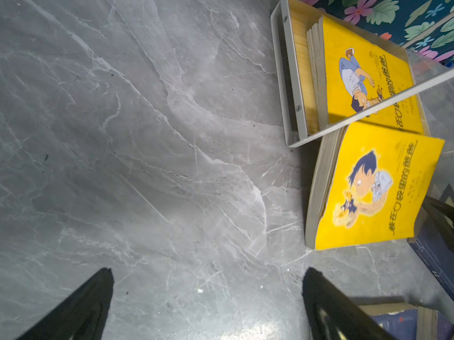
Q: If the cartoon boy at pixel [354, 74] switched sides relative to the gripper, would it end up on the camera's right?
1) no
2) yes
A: 1
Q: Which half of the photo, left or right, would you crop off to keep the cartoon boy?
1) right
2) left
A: 2
